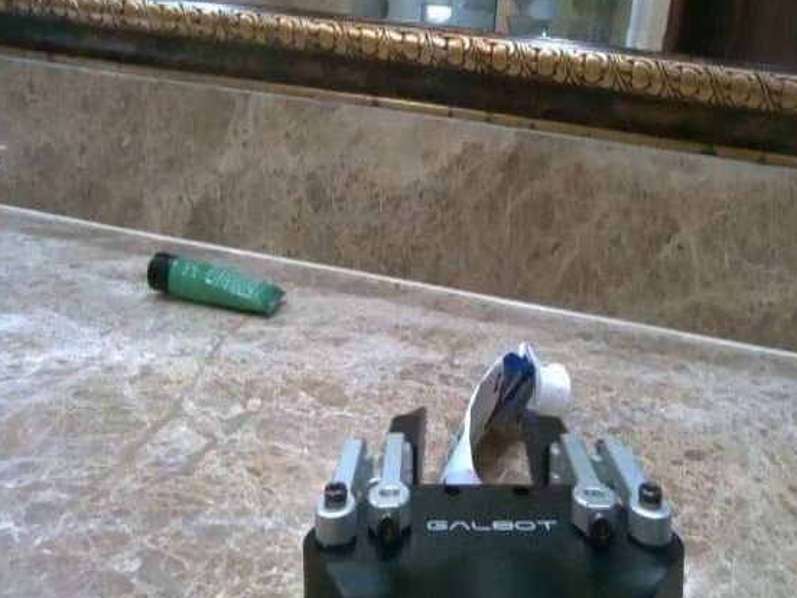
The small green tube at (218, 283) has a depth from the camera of 0.367 meters.
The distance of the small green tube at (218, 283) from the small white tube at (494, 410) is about 0.233 meters.
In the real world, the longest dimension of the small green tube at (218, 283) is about 0.104 meters.
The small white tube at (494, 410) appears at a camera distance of 0.274 meters.
